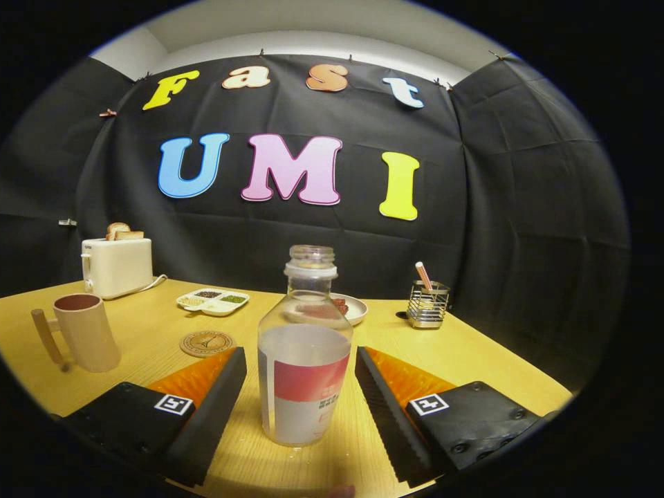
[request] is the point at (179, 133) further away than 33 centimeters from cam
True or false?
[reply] True
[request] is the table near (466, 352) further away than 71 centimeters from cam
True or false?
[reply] False
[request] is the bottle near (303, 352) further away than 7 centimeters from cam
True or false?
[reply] True
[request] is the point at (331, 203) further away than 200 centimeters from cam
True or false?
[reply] False
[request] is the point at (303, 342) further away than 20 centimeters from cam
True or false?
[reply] False
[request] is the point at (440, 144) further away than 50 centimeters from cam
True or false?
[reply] True
